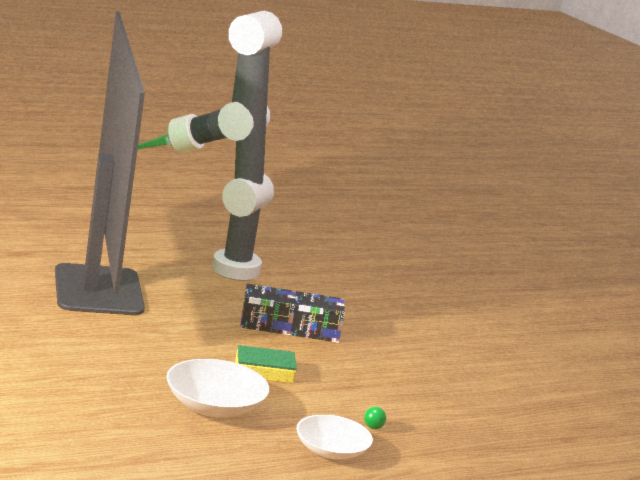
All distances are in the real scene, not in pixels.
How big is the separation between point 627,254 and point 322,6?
273.7 cm

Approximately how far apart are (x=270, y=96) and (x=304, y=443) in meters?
2.291

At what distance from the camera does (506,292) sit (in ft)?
10.557

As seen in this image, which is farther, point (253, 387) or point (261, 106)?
point (261, 106)

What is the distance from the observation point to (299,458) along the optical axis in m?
2.339

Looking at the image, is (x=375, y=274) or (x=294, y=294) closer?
(x=294, y=294)

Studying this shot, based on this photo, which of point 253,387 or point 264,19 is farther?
point 264,19

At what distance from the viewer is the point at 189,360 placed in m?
2.506

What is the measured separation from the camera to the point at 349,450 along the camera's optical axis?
2385 millimetres

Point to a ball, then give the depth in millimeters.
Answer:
(375,417), 2459 millimeters

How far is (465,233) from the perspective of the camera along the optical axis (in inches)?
140.02

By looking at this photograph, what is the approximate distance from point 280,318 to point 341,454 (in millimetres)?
515

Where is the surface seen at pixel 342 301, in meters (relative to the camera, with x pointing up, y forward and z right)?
(-0.123, 2.827, 0.045)

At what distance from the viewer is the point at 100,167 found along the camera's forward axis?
106.92 inches

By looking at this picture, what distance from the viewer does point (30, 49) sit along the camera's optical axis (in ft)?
14.855

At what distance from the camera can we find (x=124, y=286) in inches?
112.45

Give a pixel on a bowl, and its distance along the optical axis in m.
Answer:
[217, 387], 2.510 m

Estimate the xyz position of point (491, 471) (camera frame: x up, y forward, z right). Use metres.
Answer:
(-0.395, 2.409, 0.292)

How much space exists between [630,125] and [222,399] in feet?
9.362
